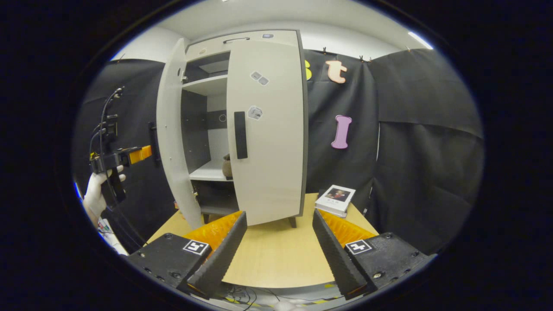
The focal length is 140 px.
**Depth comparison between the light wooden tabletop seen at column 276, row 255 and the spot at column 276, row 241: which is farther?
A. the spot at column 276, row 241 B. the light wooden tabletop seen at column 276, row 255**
A

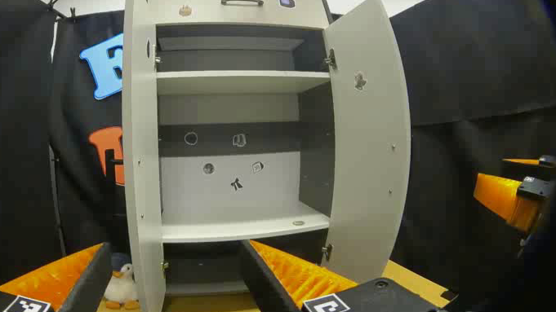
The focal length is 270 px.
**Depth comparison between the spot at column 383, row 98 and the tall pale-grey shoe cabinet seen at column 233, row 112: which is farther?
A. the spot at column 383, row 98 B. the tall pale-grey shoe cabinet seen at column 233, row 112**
B

